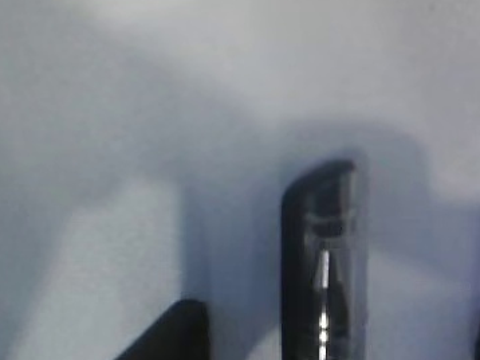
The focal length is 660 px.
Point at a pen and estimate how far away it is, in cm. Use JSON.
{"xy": [319, 207], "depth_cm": 10.5}
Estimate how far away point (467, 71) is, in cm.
10.6
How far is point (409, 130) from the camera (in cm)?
10.9
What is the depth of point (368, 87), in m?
0.106
